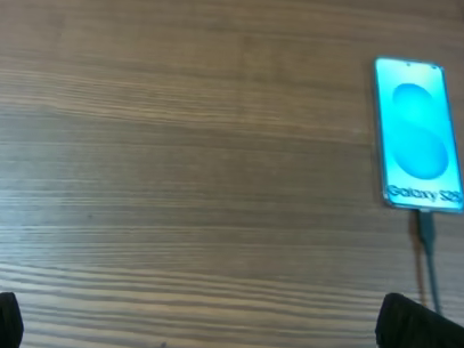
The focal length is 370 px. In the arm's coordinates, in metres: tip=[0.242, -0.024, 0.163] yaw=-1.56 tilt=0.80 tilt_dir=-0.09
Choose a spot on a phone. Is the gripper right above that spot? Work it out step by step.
Phone: at (420, 156)
Where the gripper would land: (175, 311)
Error right in the image ~ 0.207 m
Error up in the image ~ 0.129 m
Image right, in the arm's axes = (cos(yaw), sin(yaw)) = (cos(-1.56), sin(-1.56)) = (0.011, -1.000)
Image up, in the arm's axes = (-sin(yaw), cos(yaw)) = (1.000, 0.011)
Move = error right * image right + error up * image up = 0.207 * (0.011, -1.000) + 0.129 * (1.000, 0.011) = (0.131, -0.206) m
Target = tip + move = (0.242, -0.024) + (0.131, -0.206) = (0.373, -0.230) m
Distance to move = sqrt(0.131**2 + (-0.206)**2) = 0.244 m
Lined up (within 0.02 m)? 0.244 >= 0.02, so no
